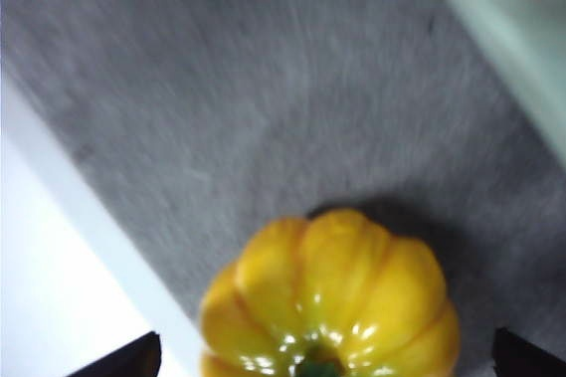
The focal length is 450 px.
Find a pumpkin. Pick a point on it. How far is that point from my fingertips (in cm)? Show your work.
Where the fingertips would meet: pixel (329, 345), depth: about 12.3 cm
Pumpkin: pixel (334, 343), depth: about 11.7 cm
Ahead = object depth - fingertip depth = 11.7 - 12.3 = -0.6 cm
Right of the fingertips: about 0.1 cm
Down from the fingertips: about -0.2 cm
Distance = sqrt(ahead^2 + right^2 + down^2) = sqrt((-0.6)^2 + 0.1^2 + (-0.2)^2) = 0.6 cm
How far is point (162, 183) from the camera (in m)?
0.178
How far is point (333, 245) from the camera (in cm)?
12.4
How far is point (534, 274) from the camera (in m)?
0.155
